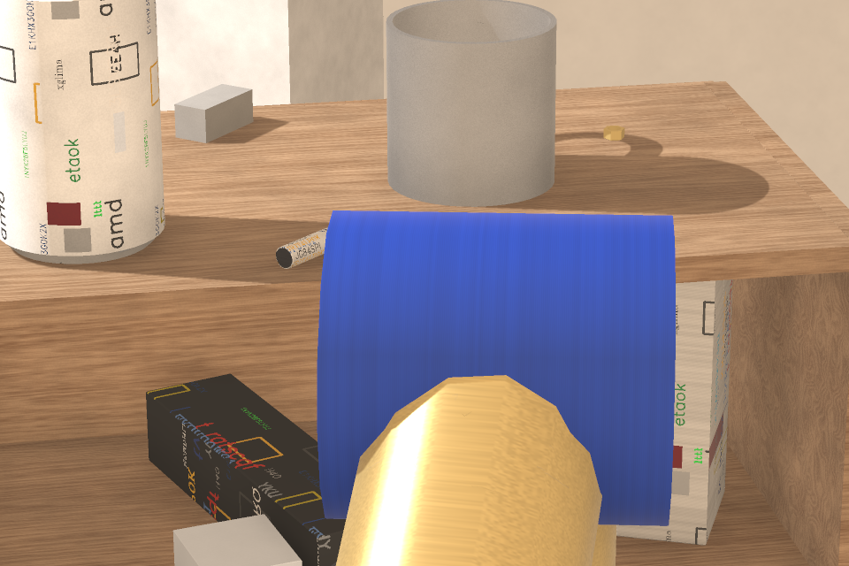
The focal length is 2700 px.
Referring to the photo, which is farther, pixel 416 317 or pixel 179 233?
pixel 179 233

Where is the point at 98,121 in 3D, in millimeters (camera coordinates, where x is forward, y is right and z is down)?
(1197, -144, -72)

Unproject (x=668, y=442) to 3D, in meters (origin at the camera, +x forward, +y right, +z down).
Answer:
(0.828, 0.075, 0.049)

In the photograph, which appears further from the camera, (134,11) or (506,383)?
(134,11)

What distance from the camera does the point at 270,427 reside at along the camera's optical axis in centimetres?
140.6

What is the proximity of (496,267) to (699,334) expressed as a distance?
503mm

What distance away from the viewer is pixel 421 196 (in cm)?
130.2

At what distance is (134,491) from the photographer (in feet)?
4.70

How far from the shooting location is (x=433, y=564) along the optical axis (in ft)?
2.57

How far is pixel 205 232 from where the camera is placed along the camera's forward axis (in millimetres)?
1264

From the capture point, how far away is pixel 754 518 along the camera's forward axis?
4.584 feet

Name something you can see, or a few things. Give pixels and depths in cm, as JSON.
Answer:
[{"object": "mug", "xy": [470, 102], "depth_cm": 127.7}, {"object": "block", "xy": [213, 113], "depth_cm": 139.0}]

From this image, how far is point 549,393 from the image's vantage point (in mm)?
826

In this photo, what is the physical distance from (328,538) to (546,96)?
236mm

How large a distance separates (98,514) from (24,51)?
312 mm

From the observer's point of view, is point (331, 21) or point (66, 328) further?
point (331, 21)

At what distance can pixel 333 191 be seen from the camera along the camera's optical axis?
131.7cm

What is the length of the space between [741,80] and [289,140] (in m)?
3.07
